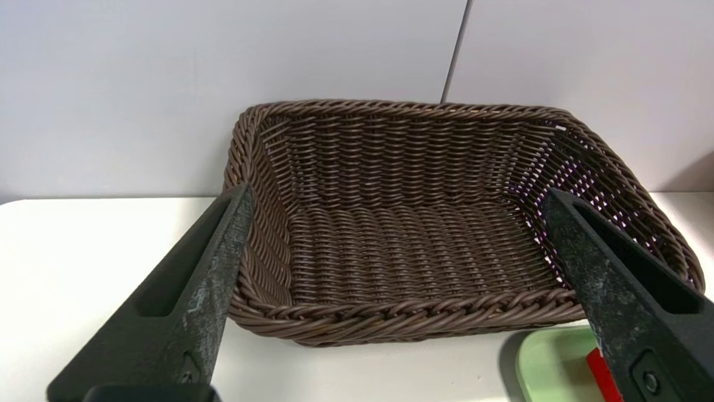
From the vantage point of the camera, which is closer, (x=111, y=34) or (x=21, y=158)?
(x=111, y=34)

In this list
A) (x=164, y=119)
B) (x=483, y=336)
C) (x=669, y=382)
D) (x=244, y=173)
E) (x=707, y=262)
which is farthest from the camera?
(x=707, y=262)

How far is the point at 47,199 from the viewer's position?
0.367 meters

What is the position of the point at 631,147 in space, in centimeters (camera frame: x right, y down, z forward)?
(28.7, -5.5, 39.9)

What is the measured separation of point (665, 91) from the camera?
35.5cm

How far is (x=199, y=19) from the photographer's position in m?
0.276

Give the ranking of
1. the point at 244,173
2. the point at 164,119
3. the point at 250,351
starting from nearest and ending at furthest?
the point at 244,173 < the point at 250,351 < the point at 164,119

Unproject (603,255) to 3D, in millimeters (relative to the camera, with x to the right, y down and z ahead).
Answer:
(57, 13, 88)

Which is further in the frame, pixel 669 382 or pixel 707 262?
pixel 707 262

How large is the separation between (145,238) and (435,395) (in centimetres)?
27.1

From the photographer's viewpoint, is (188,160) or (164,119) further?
(188,160)

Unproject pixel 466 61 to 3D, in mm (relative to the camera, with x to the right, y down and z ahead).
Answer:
(89, -112, 315)

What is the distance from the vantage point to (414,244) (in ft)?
1.137

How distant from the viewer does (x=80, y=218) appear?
35.4 cm

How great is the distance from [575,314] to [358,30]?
23.7 cm

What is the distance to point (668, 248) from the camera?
25.1 cm

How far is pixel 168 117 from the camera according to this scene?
32.4 cm

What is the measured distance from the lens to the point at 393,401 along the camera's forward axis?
262 mm

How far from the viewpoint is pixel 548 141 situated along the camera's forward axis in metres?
0.354

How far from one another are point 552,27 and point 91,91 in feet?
1.183

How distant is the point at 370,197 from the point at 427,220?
0.058m

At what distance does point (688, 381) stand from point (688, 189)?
20.52 inches

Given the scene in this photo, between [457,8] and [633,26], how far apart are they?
150 mm
